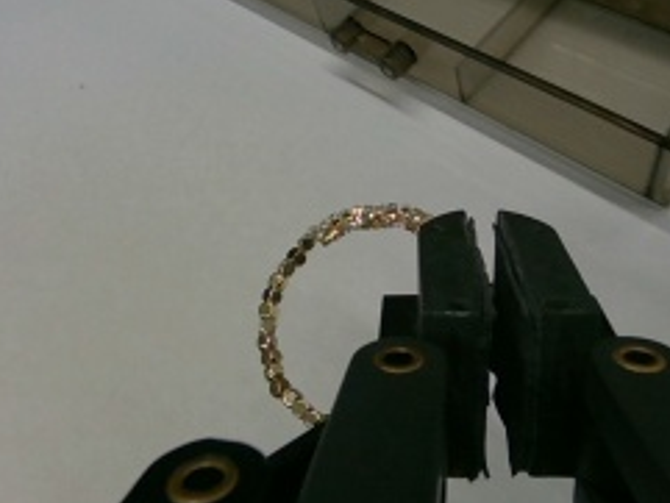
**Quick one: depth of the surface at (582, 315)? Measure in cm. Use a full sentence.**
The surface at (582, 315) lies at roughly 7.0 centimetres from the camera.

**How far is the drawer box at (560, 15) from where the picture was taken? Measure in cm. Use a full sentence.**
The drawer box at (560, 15) is at a depth of 21.8 centimetres.

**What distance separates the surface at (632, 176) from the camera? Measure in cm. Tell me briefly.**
The surface at (632, 176) is at a depth of 16.9 centimetres.

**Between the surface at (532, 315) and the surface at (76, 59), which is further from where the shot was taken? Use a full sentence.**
Seen from the camera, of the surface at (76, 59) and the surface at (532, 315) the further one is the surface at (76, 59).

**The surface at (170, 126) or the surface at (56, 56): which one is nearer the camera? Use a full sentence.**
In the depth comparison of the surface at (170, 126) and the surface at (56, 56), the closer one is the surface at (170, 126).

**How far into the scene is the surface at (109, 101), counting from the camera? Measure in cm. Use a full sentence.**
Looking through the camera, the surface at (109, 101) is about 26.3 centimetres away.

